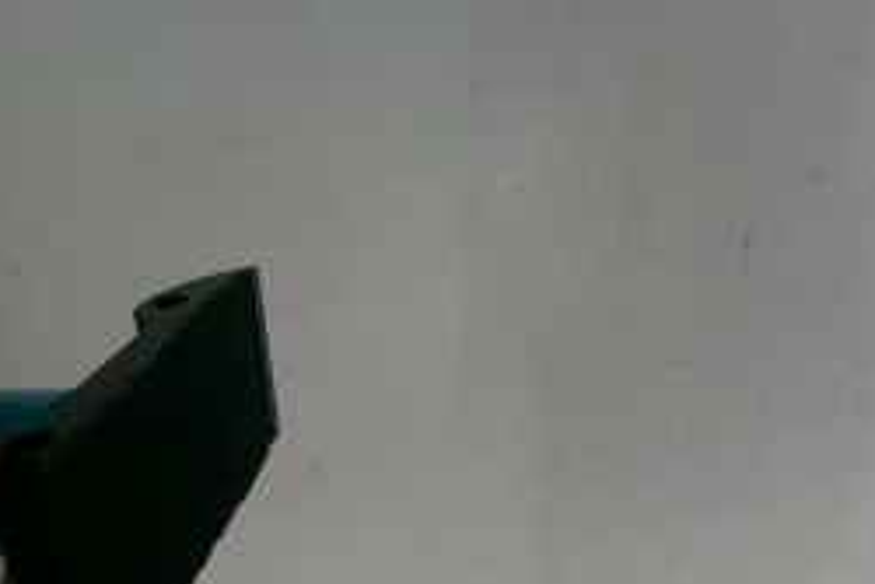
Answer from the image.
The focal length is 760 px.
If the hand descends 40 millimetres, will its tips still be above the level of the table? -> yep
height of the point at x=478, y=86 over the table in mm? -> 0 millimetres
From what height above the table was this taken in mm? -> 207 millimetres
